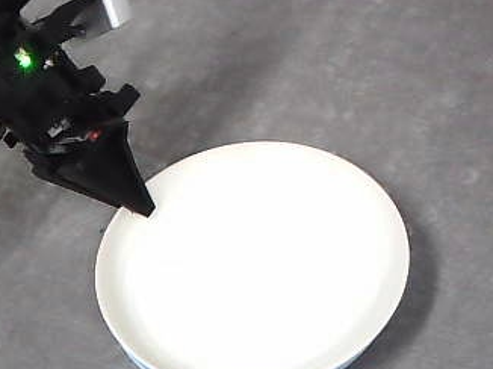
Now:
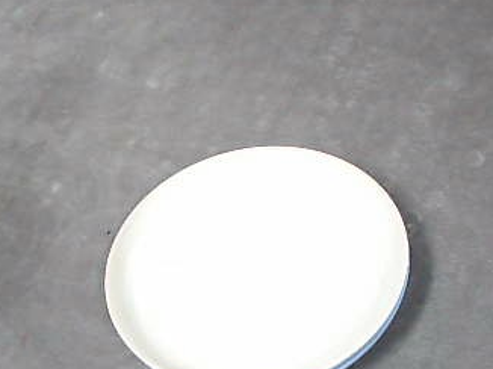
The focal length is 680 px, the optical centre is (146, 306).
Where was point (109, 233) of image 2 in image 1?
[103, 231]
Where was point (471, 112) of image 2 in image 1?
[466, 130]
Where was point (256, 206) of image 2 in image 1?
[250, 212]
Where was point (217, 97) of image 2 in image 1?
[216, 101]
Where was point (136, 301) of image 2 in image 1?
[126, 301]
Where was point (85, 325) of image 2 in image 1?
[74, 322]
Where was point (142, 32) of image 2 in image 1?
[145, 32]
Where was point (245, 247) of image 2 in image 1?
[238, 252]
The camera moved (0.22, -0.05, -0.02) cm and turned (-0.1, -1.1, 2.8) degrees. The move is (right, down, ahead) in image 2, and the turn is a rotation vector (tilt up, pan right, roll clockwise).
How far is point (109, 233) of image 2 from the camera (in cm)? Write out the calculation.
Same point in image 1: (103, 231)
Lens distortion: small
Corrected for the turn = (103, 231) rotated by (0.1, 1.1, -2.8) degrees = (112, 232)
Parallax in x = 112 − 109 = 3 px, too small to triangulate
Estimated depth ≈ 55.1 cm
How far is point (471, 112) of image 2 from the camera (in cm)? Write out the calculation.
Same point in image 1: (466, 130)
Lens distortion: small
Corrected for the turn = (466, 130) rotated by (0.1, 1.1, -2.8) degrees = (473, 111)
Parallax in x = 473 − 471 = 2 px, too small to triangulate
Estimated depth ≈ 50.0 cm
